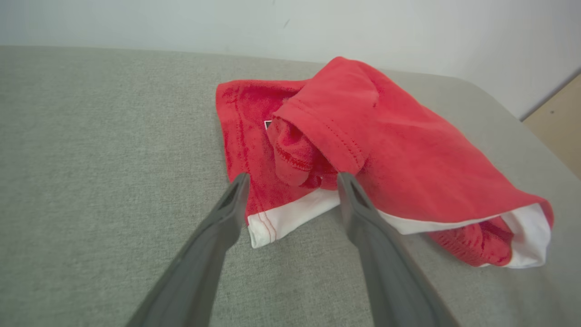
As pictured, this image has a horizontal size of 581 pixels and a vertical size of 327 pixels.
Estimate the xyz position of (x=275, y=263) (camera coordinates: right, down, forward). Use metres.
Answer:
(-0.010, 0.075, 0.156)

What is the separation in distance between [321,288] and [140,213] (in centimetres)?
13.7

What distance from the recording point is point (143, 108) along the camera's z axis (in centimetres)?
21.5

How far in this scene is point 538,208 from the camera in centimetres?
16.6

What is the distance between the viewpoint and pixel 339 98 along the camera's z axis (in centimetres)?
14.4

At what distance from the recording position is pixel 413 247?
191 mm

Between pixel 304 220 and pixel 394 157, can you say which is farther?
pixel 304 220

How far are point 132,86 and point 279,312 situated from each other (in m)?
0.258

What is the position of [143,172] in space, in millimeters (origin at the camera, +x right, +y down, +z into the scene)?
(-115, 12, 172)

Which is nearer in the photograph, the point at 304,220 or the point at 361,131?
the point at 361,131

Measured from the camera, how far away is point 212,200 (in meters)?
0.171

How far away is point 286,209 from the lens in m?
0.173

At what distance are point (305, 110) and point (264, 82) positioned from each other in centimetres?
7.5

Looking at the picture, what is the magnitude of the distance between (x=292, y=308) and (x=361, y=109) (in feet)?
0.446

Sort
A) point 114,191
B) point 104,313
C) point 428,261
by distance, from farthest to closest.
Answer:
point 428,261, point 114,191, point 104,313

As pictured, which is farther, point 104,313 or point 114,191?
point 114,191

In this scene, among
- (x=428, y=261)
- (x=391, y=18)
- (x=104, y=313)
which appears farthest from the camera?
(x=391, y=18)

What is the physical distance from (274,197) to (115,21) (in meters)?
0.471

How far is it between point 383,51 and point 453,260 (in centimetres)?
56.3

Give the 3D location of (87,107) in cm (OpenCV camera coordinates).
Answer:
(-19.0, -4.7, 20.2)

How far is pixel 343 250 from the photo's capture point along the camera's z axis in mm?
173

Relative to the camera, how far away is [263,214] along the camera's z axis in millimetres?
163

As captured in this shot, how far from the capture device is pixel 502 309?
180mm
